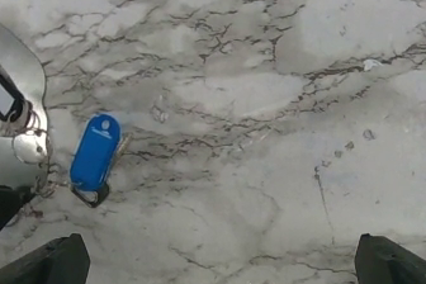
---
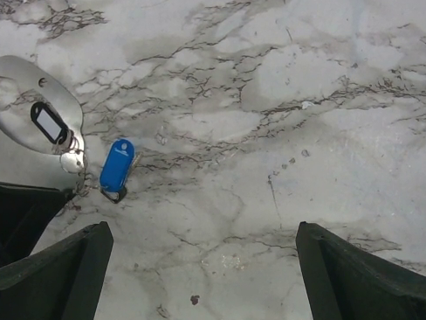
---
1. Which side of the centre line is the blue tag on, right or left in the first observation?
left
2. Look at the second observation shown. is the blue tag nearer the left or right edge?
left
